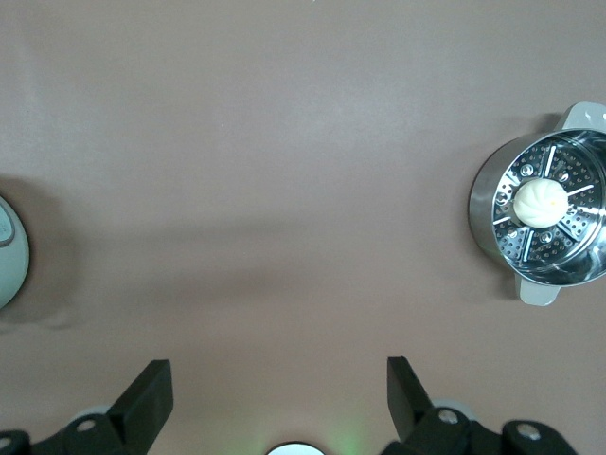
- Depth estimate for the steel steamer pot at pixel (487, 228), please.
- about 570 mm
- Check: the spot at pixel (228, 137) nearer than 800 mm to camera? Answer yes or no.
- yes
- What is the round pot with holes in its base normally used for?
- It is normally used for steaming food.
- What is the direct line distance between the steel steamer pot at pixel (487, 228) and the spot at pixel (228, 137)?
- about 434 mm
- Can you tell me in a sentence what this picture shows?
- A plain beige surface is seen from above, with a round metal steamer holding a white bun at the right, a pale rounded object cut off at the left edge, and black gripper fingers at the bottom.
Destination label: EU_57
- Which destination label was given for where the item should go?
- The destination label given is EU_57.
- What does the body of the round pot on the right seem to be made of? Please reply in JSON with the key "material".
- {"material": "metal"}
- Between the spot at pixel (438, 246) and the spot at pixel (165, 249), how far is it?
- about 466 mm
